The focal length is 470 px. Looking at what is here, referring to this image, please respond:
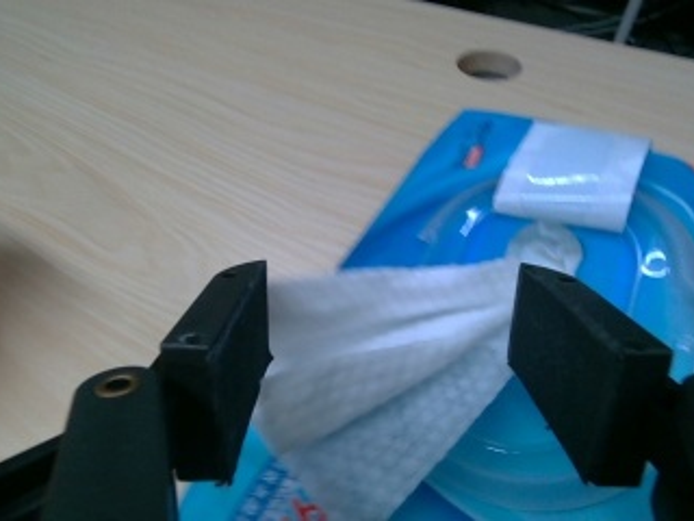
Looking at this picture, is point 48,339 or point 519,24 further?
point 519,24

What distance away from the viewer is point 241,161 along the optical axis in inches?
11.53

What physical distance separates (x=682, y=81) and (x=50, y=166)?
0.436 metres

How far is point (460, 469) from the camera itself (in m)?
0.134

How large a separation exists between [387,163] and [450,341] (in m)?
0.173

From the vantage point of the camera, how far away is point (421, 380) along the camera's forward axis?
0.438 ft

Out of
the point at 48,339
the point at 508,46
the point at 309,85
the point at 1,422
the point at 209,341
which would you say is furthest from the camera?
the point at 508,46

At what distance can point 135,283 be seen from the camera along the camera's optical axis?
0.760 feet

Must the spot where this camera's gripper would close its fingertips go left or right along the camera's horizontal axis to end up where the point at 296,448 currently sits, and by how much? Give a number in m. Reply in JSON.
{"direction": "left", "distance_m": 0.021}

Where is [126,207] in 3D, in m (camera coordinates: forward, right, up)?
(0.270, -0.126, 0.031)

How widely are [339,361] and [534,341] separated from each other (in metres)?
0.051

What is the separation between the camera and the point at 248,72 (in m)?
0.367

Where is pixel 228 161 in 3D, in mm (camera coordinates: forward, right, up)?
(293, -74, 62)

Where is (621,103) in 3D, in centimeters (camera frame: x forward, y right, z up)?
(31.9, 18.7, 10.7)

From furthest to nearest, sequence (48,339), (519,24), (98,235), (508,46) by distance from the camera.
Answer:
(519,24), (508,46), (98,235), (48,339)

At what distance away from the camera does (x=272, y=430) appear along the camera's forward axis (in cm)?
11.3

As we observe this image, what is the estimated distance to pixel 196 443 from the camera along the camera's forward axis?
0.070m

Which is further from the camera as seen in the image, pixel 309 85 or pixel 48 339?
pixel 309 85

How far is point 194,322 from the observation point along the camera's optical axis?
0.246 ft

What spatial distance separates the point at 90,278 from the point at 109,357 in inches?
2.00

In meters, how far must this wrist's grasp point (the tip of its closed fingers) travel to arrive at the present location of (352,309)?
0.025

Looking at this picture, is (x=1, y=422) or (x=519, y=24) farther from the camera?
(x=519, y=24)

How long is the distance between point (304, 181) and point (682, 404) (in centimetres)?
23.6

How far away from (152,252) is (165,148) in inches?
3.66

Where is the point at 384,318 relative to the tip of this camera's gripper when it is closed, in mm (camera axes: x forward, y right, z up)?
(23, 3, -10)

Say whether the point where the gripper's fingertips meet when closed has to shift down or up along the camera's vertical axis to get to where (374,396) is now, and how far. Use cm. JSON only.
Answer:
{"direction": "down", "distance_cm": 2.9}

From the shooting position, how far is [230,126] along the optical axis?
31.8 cm
